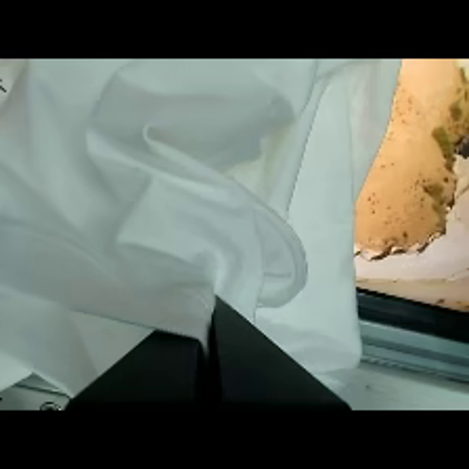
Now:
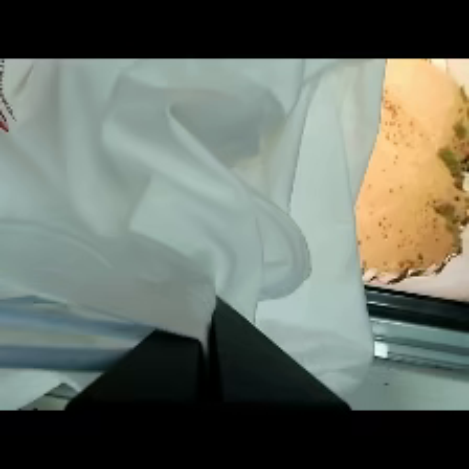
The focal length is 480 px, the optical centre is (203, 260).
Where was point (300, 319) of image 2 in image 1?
[291, 318]
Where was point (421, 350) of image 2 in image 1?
[406, 354]
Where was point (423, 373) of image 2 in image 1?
[406, 377]
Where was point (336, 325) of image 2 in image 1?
[326, 326]
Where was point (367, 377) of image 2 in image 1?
[351, 379]
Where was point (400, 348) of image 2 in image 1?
[386, 351]
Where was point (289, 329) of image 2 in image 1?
[279, 328]
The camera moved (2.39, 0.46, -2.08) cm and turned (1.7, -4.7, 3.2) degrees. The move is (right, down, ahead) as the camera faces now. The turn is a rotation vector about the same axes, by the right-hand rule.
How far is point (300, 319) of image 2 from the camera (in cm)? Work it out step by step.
Match in image 1: (291, 318)
Lens distortion: small
Corrected for the turn = (291, 318) rotated by (-1.7, 4.7, -3.2) degrees = (336, 328)
Parallax in x = 336 - 300 = 36 px
Pixels from centre = 336 - 203 = 133 px
Depth = (focal length · move right - pixels from centre · move ahead) / parallax = (480 · 2.39 - 133 · (-2.08)) / 36 = (1147.2 - (-276.64)) / 36 = 1423.84 / 36 = 39.6 cm
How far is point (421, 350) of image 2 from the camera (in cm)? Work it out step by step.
Match in image 1: (406, 354)
Lens distortion: small
Corrected for the turn = (406, 354) rotated by (-1.7, 4.7, -3.2) degrees = (461, 360)
Parallax in x = 461 - 421 = 40 px
Pixels from centre = 461 - 203 = 258 px
Depth = (focal length · move right - pixels from centre · move ahead) / parallax = (480 · 2.39 - 258 · (-2.08)) / 40 = (1147.2 - (-536.64)) / 40 = 1683.84 / 40 = 42.1 cm
